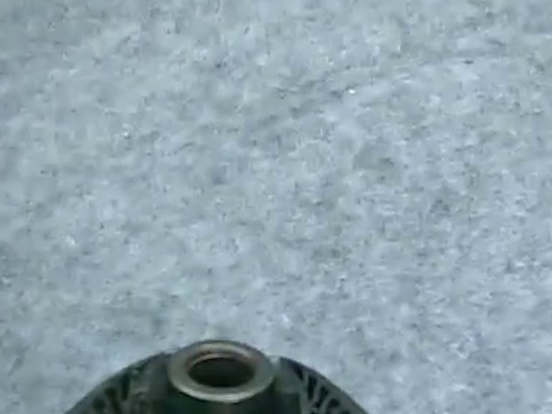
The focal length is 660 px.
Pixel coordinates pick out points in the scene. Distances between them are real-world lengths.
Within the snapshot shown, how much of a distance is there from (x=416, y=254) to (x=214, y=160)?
6.0 cm

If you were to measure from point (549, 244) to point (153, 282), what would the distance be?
10.1 centimetres

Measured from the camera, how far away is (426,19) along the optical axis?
18.8 cm

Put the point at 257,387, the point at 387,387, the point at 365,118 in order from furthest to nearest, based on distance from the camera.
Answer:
the point at 365,118 → the point at 387,387 → the point at 257,387

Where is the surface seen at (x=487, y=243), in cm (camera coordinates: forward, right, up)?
(16.7, 5.3, -0.9)

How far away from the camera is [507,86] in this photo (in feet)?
0.587

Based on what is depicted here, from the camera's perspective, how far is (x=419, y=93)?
0.182 m

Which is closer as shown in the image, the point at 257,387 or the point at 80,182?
the point at 257,387

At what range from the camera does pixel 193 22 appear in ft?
0.647

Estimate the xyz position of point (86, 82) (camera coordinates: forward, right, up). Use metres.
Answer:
(0.196, -0.055, 0.036)

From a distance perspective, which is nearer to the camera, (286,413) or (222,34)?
(286,413)

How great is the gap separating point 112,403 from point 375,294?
8.0 centimetres

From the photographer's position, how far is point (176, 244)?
17.7cm

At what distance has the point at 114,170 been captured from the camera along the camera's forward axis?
0.609ft

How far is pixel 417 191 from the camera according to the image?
173mm

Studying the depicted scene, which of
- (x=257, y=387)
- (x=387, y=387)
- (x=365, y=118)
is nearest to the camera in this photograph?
(x=257, y=387)

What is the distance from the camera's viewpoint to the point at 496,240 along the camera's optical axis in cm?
16.7

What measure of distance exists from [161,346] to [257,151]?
0.190ft

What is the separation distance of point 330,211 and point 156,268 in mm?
49

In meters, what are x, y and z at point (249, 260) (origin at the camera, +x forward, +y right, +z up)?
(0.173, -0.007, -0.014)

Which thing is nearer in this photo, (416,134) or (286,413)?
(286,413)

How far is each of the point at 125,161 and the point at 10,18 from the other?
0.062m

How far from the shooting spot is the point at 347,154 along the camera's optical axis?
179 mm
